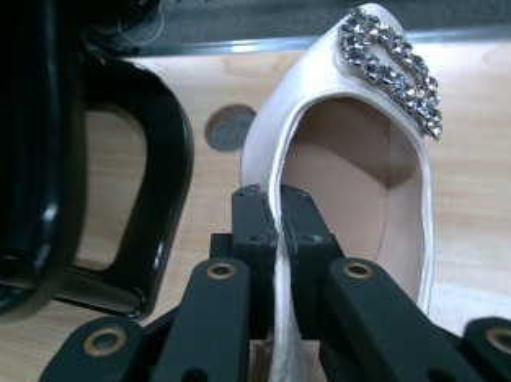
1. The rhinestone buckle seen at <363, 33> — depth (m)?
0.126 m.
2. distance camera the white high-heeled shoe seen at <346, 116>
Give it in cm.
15.9 cm.
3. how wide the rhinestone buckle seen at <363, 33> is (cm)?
1.8 cm.
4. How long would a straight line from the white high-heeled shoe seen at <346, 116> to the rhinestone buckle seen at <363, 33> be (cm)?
4.0 cm.
